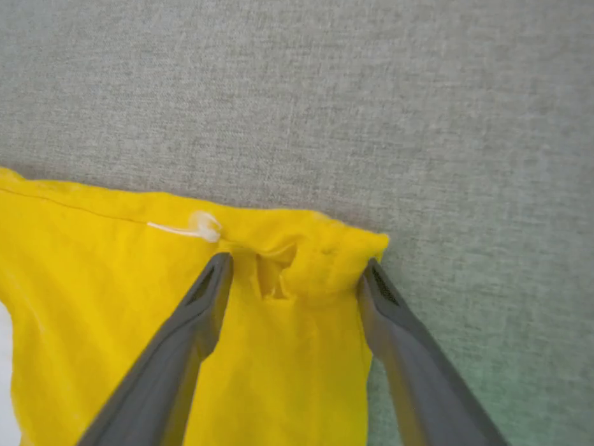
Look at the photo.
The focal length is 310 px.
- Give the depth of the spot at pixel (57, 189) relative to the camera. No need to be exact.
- about 0.13m
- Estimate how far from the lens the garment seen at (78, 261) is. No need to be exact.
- about 0.13m
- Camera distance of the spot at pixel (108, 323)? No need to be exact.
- about 0.12m
